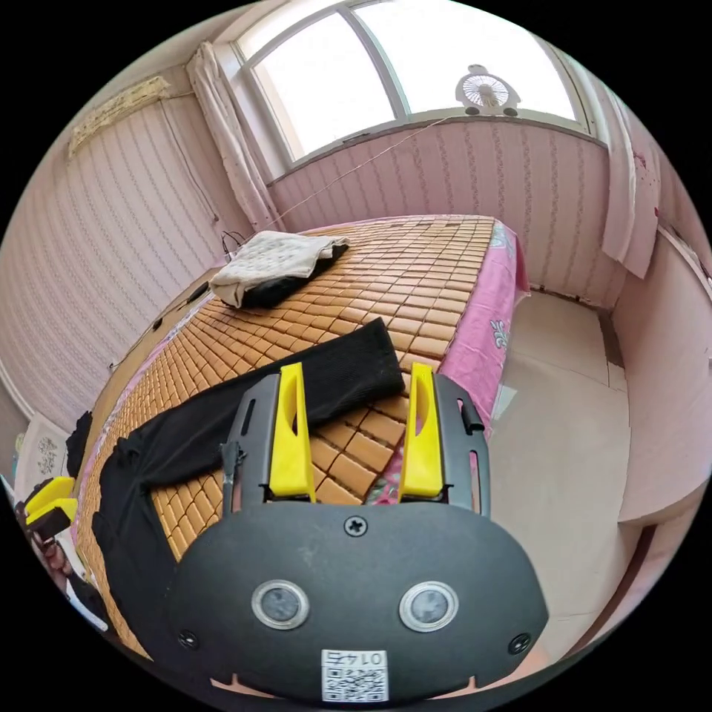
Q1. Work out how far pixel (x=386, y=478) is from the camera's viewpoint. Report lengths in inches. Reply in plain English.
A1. In this image, the depth of pixel (x=386, y=478) is roughly 9.8in.

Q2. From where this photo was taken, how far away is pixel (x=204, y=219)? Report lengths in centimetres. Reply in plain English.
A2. The z-distance from the camera to pixel (x=204, y=219) is 155.5cm.

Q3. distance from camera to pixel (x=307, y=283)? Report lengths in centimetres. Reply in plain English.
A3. From the viewpoint of this photo, pixel (x=307, y=283) is 65.7cm away.

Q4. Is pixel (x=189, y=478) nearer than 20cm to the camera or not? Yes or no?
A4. no

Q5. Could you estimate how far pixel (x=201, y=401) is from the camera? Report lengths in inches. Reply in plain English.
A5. The z-distance from the camera to pixel (x=201, y=401) is 17.3in.

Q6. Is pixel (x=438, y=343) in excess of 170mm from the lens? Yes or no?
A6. yes

